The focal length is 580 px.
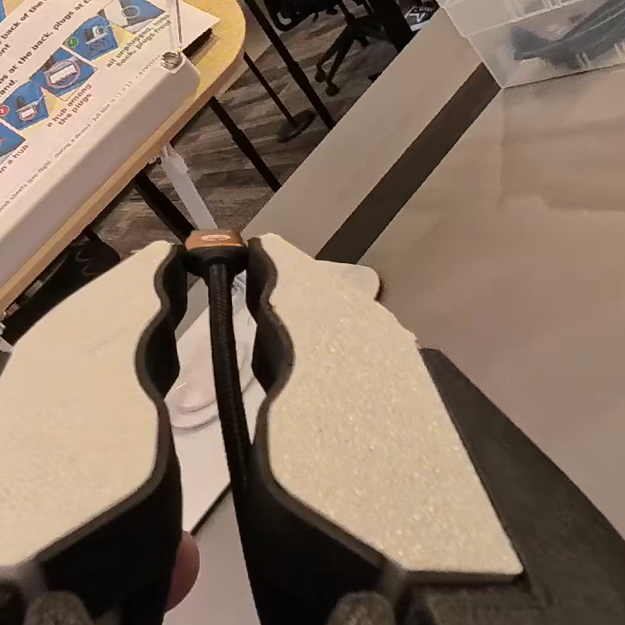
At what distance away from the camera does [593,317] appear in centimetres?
27.4

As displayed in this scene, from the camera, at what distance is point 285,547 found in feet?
0.234

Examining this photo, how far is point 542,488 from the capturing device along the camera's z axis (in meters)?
0.078

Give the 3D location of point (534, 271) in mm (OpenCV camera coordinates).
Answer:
(104, -22, 311)

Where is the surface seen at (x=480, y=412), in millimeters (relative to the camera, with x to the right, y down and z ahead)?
(22, 14, 88)

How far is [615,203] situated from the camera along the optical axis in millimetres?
313

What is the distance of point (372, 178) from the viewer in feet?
1.564

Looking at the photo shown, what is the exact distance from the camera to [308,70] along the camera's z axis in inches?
153.07

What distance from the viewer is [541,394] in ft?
0.856

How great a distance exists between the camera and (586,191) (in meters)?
0.330

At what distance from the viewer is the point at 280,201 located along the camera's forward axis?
549mm

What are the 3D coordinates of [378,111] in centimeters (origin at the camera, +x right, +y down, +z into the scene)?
(5.5, -19.2, 56.6)
